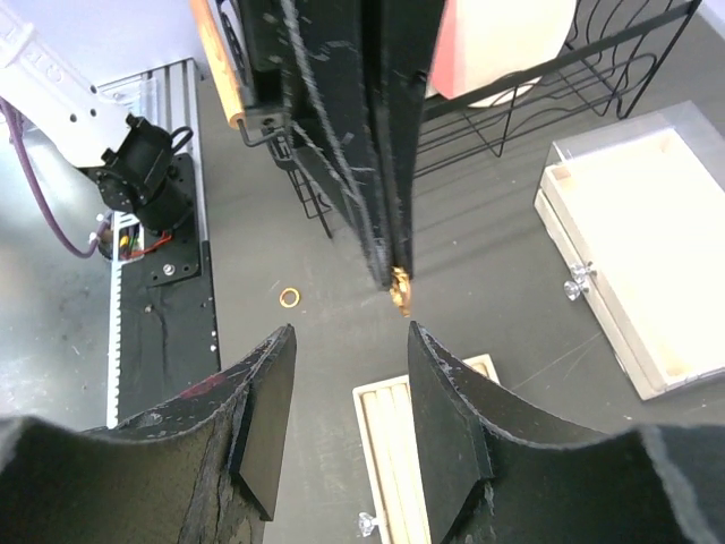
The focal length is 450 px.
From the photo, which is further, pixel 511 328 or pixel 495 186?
pixel 495 186

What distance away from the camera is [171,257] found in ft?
1.790

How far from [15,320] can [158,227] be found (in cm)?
21.5

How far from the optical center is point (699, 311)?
1.259 ft

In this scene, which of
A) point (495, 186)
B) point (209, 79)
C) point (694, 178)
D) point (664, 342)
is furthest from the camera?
point (209, 79)

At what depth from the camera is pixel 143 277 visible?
1.789 feet

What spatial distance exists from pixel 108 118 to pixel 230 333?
24.9 cm

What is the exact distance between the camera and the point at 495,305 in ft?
1.517

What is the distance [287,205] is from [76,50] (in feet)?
1.456

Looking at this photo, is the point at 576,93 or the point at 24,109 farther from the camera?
the point at 576,93

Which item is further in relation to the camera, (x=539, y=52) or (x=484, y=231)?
(x=539, y=52)

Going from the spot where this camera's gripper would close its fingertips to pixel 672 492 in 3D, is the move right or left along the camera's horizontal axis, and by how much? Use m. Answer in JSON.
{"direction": "right", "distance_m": 0.026}

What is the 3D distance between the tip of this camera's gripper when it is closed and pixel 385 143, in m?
0.069

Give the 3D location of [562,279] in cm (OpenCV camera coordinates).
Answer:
(20.9, 0.4, 46.2)

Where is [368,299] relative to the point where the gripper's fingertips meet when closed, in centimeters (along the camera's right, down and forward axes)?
(1.1, 0.6, 34.0)

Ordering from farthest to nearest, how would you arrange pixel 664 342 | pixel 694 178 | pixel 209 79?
1. pixel 209 79
2. pixel 694 178
3. pixel 664 342

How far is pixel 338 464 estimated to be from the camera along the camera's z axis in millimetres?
420

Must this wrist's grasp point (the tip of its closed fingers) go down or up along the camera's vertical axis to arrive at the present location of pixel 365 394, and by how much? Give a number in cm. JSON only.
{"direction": "down", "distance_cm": 9.5}

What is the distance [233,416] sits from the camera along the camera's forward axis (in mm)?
78

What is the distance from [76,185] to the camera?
2.095 ft

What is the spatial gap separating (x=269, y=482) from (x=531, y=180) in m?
0.497

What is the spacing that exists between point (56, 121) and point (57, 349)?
273mm

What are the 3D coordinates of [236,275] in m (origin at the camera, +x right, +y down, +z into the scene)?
(-0.151, 0.000, 0.531)

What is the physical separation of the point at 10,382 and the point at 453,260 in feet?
1.742

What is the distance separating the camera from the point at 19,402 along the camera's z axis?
1.633ft

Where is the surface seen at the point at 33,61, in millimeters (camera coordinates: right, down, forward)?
(-271, -176, 362)

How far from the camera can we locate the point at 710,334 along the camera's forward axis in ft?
1.226
